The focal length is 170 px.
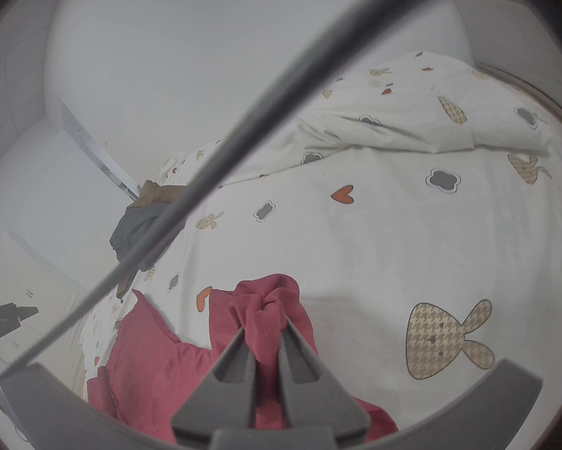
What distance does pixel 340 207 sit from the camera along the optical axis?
22.7 cm

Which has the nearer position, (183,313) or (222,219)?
(183,313)

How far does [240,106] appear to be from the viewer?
30.58 inches

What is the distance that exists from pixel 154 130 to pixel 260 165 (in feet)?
4.065

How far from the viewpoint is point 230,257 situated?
0.275 metres

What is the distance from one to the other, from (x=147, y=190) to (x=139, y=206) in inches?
2.82

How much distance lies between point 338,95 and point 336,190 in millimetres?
349

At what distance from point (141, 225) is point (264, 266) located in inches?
17.31

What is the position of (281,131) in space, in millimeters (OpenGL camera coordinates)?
(4, 210, -357)

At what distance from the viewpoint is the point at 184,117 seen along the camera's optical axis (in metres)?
0.894

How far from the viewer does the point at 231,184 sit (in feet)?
1.655

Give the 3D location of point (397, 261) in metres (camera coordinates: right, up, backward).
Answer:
(0.113, -0.034, -0.146)

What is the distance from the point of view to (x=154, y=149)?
3.818ft

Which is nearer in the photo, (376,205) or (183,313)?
(376,205)

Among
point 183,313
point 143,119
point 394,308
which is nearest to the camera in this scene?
point 394,308

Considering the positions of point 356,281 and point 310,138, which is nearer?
point 356,281

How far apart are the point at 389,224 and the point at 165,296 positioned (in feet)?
1.356

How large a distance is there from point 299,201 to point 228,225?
0.524ft

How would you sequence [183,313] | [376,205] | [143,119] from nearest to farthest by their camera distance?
1. [376,205]
2. [183,313]
3. [143,119]

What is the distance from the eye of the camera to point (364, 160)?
26.5 centimetres

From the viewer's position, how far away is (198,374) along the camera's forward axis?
0.429 feet

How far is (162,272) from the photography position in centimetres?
36.7

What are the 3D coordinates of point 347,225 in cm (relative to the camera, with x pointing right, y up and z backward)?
(8.1, 0.0, -20.3)
